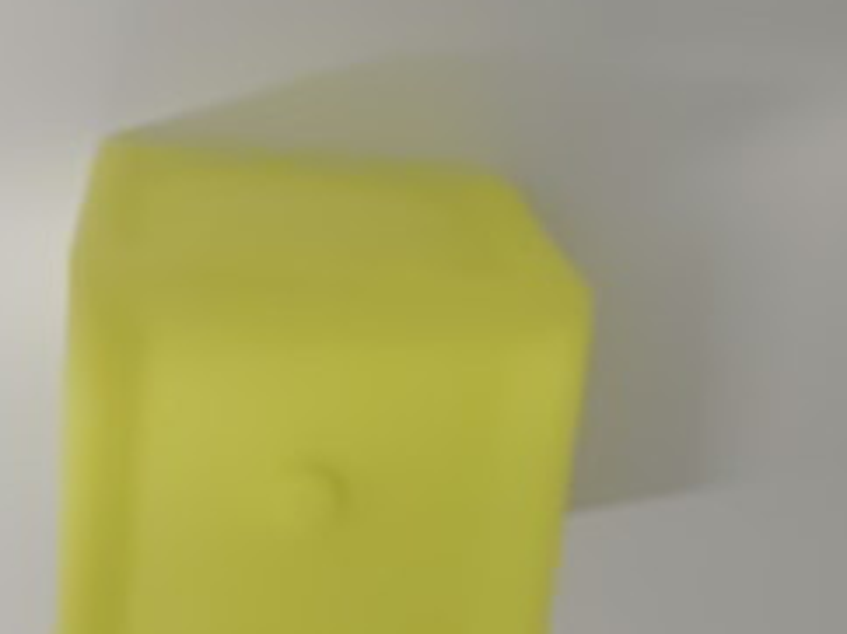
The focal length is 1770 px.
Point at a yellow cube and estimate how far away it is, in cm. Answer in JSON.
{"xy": [327, 376], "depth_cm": 18.6}
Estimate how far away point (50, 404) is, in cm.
24.1
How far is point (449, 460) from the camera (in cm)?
18.9
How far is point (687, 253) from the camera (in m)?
0.235
